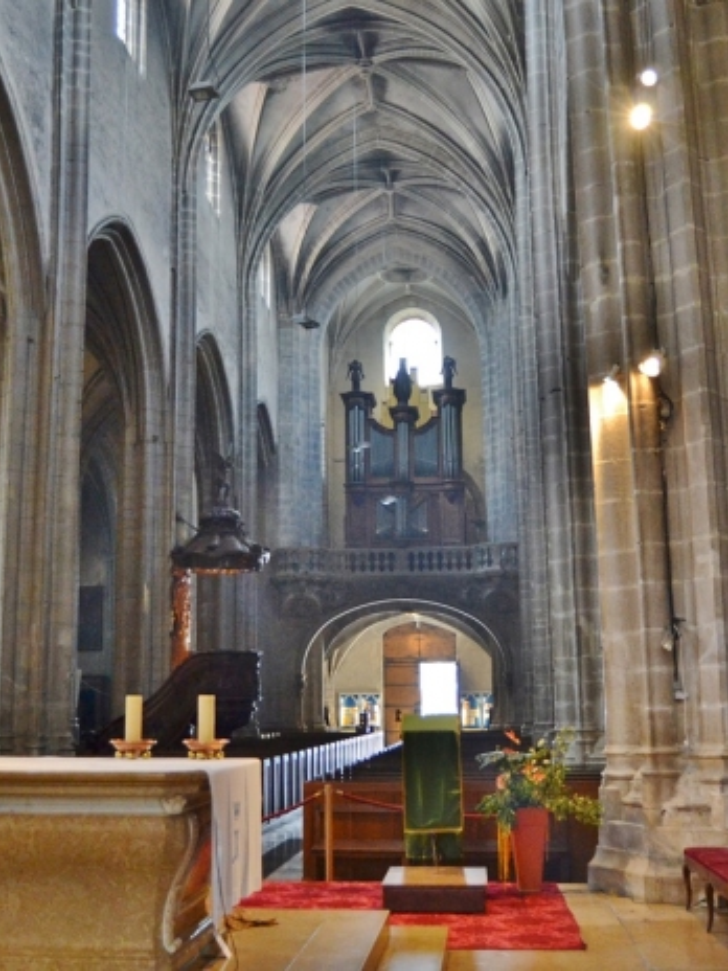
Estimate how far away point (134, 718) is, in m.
5.574
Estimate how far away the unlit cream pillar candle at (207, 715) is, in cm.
535.5
